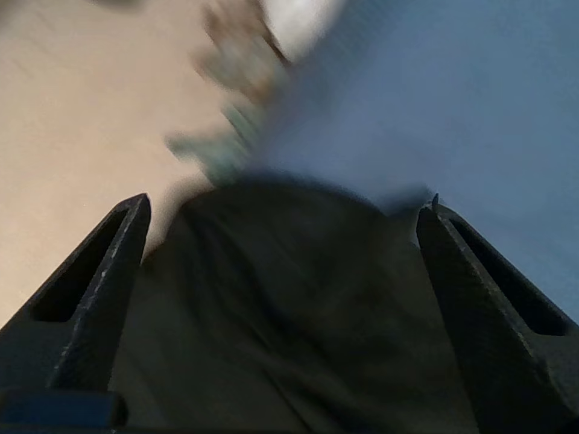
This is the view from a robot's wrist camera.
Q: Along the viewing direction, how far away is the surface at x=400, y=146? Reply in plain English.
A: It's roughly 330 millimetres from the lens.
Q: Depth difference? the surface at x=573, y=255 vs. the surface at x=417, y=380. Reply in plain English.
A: It's 78 millimetres farther away.
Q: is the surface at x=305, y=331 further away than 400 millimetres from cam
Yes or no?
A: no
